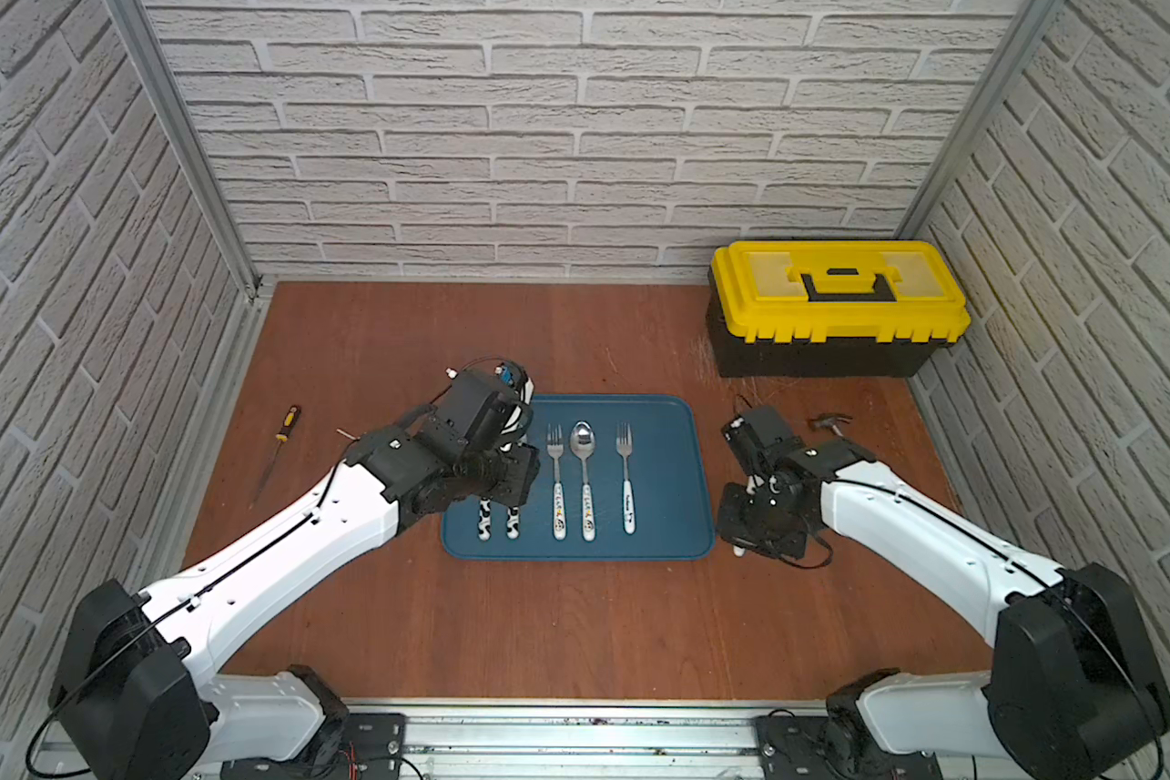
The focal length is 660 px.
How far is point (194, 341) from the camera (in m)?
1.091
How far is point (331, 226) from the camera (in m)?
1.179
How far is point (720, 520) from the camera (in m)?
0.785
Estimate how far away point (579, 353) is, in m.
1.130
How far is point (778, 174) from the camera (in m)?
1.092
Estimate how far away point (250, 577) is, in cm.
45.6
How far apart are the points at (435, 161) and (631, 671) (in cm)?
79.6
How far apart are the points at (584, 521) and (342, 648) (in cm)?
35.1
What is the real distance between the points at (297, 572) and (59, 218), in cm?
56.7
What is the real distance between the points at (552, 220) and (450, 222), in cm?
18.0
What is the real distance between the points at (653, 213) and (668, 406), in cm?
34.2
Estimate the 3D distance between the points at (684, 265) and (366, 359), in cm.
60.3
